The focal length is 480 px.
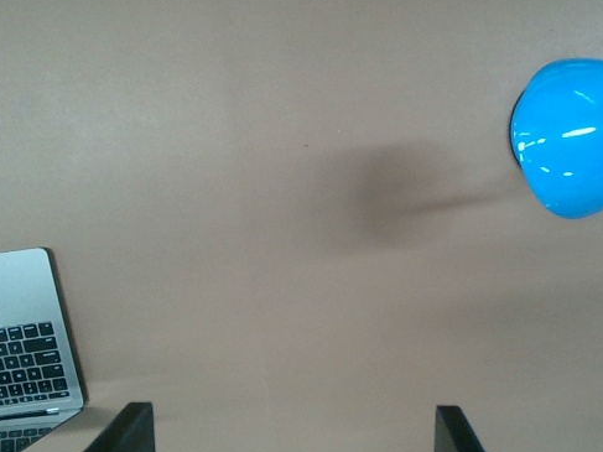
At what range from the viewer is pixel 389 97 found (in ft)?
1.834

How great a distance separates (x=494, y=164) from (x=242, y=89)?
311 mm

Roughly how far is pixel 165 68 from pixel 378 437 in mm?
529

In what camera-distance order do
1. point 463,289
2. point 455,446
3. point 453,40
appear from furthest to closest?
point 463,289
point 453,40
point 455,446

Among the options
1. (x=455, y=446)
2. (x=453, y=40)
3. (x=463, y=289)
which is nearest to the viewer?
(x=455, y=446)

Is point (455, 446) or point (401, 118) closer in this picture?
point (455, 446)

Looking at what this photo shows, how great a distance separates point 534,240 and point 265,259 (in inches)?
13.06

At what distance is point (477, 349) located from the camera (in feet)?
1.946

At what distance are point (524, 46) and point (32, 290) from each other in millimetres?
655

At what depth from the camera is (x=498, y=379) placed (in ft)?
1.958

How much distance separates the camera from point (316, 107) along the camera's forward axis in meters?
0.564

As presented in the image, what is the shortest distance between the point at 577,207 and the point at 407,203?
0.830 ft

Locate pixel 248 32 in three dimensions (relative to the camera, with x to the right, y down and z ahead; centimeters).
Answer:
(-6.0, -22.0, 55.7)

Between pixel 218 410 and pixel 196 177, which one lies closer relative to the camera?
pixel 196 177

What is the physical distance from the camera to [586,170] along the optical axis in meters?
0.319

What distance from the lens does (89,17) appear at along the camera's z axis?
0.563 m

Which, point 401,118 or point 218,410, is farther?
point 218,410

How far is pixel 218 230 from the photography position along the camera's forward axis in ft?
1.931

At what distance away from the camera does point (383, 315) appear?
0.593m

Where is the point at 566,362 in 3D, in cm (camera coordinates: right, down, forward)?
(34.2, 17.6, 59.0)

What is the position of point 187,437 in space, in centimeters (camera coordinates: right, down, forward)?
(-14.9, 27.7, 62.6)

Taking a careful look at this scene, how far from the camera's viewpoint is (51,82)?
575 millimetres

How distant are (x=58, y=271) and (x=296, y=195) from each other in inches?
12.10
